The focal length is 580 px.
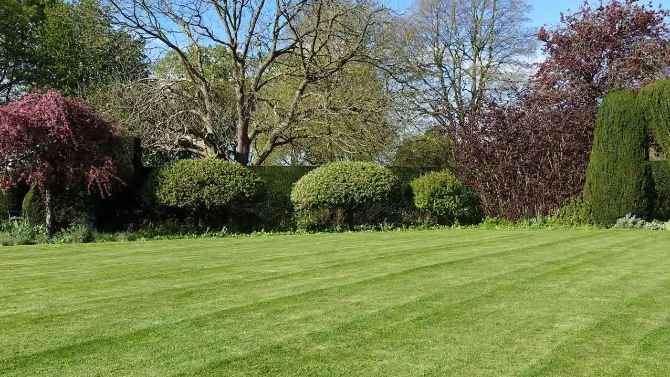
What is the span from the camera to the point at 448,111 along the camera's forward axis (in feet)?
87.7

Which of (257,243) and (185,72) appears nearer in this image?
(257,243)

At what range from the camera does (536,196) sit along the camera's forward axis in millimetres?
15201

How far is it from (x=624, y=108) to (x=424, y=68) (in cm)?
1435

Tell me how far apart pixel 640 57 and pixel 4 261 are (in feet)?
58.7

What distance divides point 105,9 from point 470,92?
17.5 m

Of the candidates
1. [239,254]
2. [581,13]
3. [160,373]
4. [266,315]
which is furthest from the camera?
[581,13]

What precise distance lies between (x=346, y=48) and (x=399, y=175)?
5525 mm

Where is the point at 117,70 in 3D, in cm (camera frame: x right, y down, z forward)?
(-858, -462, 2322)

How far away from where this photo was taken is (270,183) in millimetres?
15586

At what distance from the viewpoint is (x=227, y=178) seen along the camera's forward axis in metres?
14.1

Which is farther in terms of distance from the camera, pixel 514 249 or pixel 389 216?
pixel 389 216

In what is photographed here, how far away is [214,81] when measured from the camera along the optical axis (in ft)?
84.8

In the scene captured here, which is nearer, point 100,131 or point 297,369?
point 297,369

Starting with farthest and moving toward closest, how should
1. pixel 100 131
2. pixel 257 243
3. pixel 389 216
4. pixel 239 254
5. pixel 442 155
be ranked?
1. pixel 442 155
2. pixel 389 216
3. pixel 100 131
4. pixel 257 243
5. pixel 239 254

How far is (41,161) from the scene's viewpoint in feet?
41.0

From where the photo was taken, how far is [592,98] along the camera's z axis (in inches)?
733

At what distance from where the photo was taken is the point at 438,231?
43.7 ft

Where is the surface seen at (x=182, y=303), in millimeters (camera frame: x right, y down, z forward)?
(-1244, 942, 4729)

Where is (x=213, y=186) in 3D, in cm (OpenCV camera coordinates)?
(-290, -3, 1389)

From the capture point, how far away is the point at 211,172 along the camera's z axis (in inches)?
550

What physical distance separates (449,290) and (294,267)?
216 centimetres

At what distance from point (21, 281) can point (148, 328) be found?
267cm
